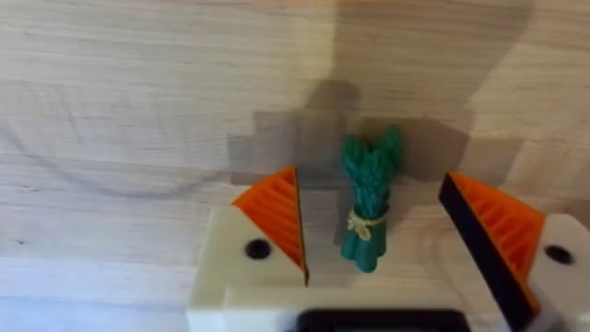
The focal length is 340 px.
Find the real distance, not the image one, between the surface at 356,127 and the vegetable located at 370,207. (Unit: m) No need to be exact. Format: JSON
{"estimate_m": 0.05}
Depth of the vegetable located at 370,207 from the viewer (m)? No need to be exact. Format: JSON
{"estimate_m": 0.19}
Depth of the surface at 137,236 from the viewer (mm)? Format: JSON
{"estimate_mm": 234}
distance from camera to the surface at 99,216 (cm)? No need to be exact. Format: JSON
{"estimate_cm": 22}
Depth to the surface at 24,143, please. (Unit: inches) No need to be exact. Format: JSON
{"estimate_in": 7}
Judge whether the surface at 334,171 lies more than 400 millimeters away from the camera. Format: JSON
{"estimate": false}
